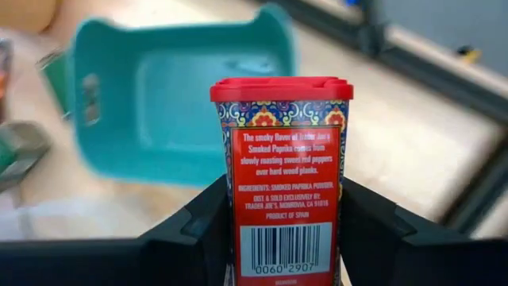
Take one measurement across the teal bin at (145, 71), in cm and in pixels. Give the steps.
Physical span ~ 15.3 cm
Opposite edges: (178, 26), (191, 185)
Span in pixels = sqrt((191 - 178)**2 + (185 - 26)**2) = 160 px
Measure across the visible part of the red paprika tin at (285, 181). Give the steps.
Physical span ~ 3.7 cm
Opposite edges: (228, 181), (341, 181)
Span in pixels = 341 - 228 = 113 px
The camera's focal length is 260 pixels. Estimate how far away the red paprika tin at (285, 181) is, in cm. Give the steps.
Distance from the camera = focal length * physical span / span in pixels = 260 * 3.7 / 113 = 8.5 cm
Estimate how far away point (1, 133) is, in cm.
31.1
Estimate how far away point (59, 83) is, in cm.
28.6
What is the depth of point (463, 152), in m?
0.25
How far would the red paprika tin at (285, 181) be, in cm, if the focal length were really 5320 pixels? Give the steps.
Distance from the camera = focal length * physical span / span in pixels = 5320 * 3.7 / 113 = 174.2 cm
